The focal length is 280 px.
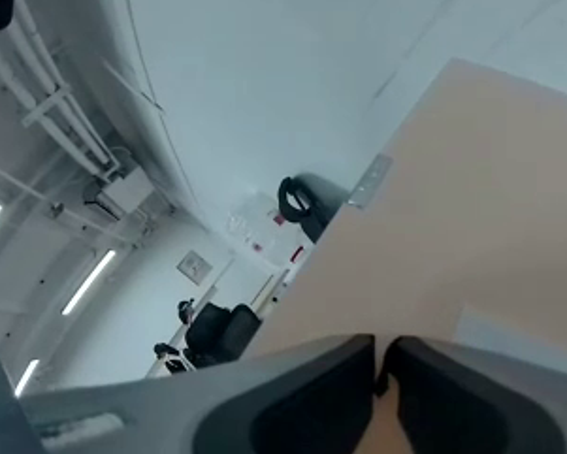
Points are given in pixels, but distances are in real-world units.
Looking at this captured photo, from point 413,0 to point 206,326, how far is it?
6.210 ft

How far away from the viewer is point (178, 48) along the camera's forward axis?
103.7 cm

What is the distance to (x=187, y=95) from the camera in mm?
1322

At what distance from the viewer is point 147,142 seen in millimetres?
3007

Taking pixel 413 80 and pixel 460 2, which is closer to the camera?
pixel 460 2

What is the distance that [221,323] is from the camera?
182.9 centimetres

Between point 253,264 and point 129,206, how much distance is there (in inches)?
90.25

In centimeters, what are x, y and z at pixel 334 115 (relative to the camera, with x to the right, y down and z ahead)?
(12.4, -29.7, 72.2)

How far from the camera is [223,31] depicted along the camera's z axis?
0.763m

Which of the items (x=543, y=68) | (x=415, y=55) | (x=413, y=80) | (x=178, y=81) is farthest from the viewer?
(x=178, y=81)

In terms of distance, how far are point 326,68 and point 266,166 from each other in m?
0.752

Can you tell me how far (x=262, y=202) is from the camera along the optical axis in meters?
1.659

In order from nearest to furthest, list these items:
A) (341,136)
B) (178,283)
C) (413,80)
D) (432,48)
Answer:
(432,48)
(413,80)
(341,136)
(178,283)

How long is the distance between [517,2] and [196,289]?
543.7 centimetres

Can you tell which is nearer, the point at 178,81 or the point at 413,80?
the point at 413,80

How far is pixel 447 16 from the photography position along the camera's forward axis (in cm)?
32.0

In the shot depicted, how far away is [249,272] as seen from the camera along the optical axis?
5.239 m

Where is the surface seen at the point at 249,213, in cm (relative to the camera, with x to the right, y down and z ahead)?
(-19.0, -7.2, 164.9)

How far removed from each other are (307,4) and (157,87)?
1.335m

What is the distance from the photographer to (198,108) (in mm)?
1352

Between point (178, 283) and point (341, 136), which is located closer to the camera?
point (341, 136)

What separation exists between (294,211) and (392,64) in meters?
0.722

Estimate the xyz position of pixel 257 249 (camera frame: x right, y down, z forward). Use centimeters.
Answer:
(-14.9, 12.7, 167.3)
